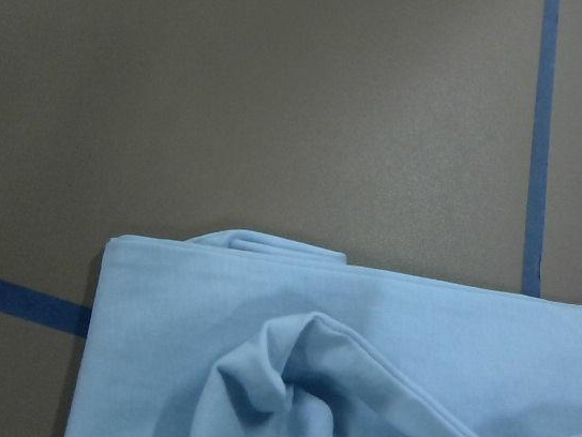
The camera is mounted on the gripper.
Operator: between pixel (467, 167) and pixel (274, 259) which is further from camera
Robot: Between pixel (274, 259) and pixel (467, 167), the one that lies farther from the camera is pixel (467, 167).
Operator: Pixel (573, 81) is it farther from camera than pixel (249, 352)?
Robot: Yes.
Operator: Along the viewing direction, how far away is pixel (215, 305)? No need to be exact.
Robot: Along the camera's viewing axis, pixel (215, 305) is 180 millimeters out.
